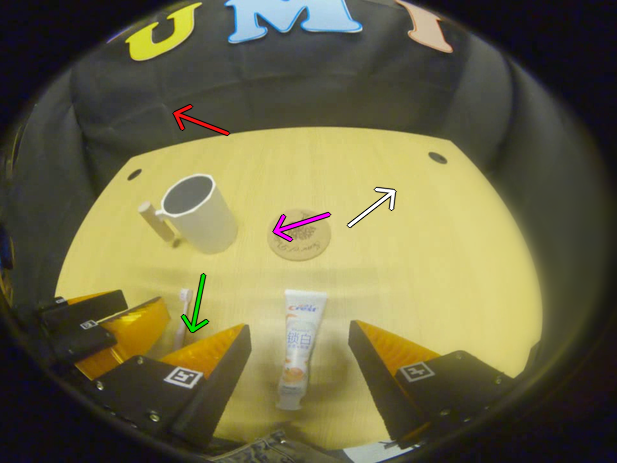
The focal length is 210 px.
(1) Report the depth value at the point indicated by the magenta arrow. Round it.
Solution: 30cm
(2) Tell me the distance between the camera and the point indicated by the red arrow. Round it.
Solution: 46cm
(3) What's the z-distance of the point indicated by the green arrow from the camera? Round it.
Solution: 20cm
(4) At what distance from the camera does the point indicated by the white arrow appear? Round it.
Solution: 35cm
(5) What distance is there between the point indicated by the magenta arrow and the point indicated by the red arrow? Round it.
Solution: 61cm
